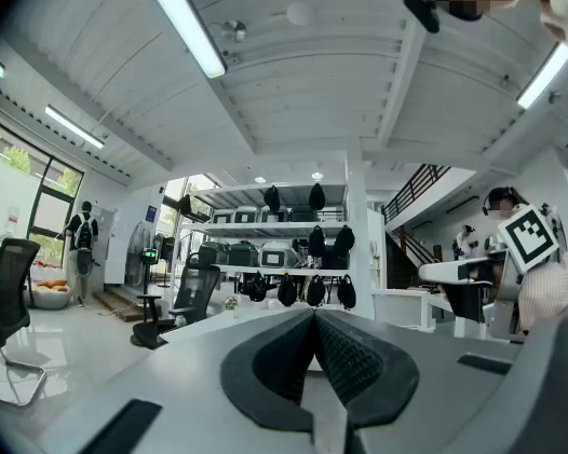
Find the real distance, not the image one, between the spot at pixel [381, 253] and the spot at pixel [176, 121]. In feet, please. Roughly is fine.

15 feet

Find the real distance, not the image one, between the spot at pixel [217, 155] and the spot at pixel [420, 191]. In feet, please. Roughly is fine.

17 feet

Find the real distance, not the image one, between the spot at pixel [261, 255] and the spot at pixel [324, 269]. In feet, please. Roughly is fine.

2 feet

